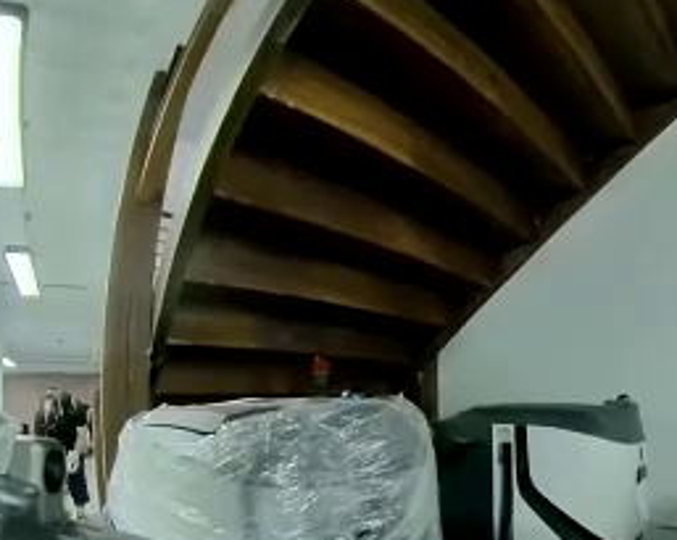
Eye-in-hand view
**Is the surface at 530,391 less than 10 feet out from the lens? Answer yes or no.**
Yes

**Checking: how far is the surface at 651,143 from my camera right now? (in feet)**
4.1 feet

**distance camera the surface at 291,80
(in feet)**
3.3 feet

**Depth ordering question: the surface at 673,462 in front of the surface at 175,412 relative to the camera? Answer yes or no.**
No

